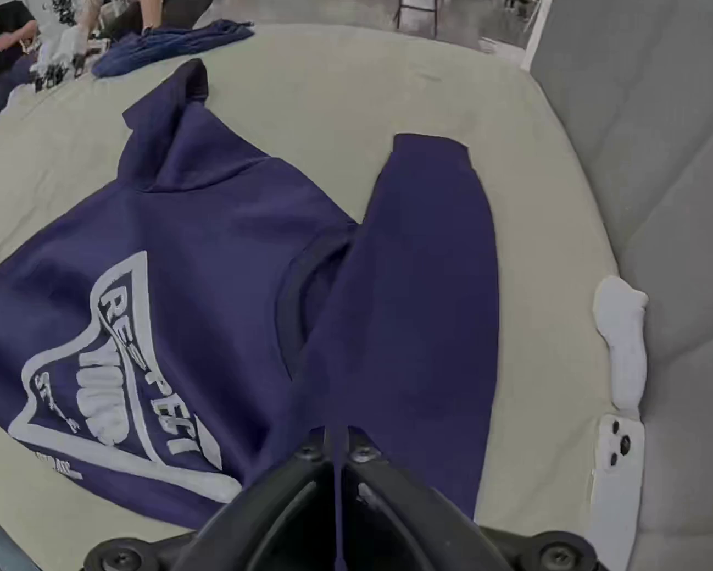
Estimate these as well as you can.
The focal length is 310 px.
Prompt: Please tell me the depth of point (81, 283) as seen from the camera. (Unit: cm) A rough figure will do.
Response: Approximately 23 cm

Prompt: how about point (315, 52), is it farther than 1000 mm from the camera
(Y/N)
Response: N

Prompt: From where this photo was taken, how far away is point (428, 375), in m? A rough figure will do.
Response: Approximately 0.22 m

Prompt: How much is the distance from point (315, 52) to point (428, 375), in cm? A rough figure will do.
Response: Approximately 64 cm

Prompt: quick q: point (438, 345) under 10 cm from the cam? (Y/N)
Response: N

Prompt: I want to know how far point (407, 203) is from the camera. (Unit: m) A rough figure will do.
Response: Approximately 0.30 m

